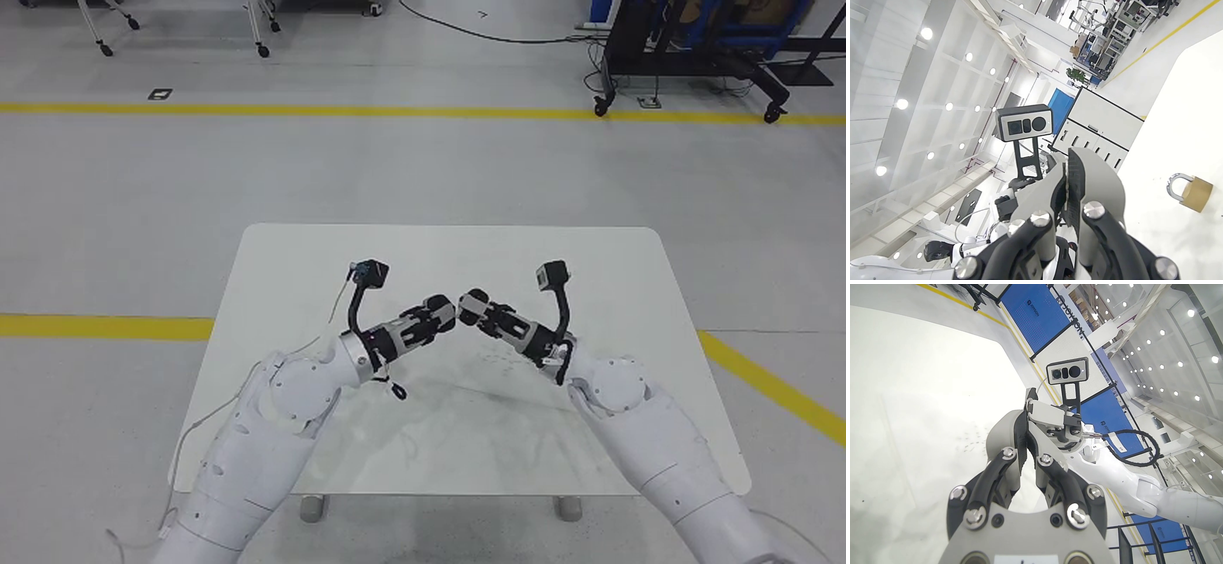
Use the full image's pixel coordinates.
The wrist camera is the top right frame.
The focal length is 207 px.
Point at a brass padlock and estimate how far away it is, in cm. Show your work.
Position in the image: (1192, 194)
Opposite edges: (1181, 204), (1194, 177)
Size in pixels = √((1194 - 1181)² + (204 - 177)²) = 30 px
Real size ≈ 4.2 cm
Depth = focal length · real size / size in pixels = 207 · 4.2 / 30 = 29.0 cm
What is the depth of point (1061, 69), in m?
6.06
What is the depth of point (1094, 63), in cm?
564.0
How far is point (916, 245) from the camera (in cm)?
449.4
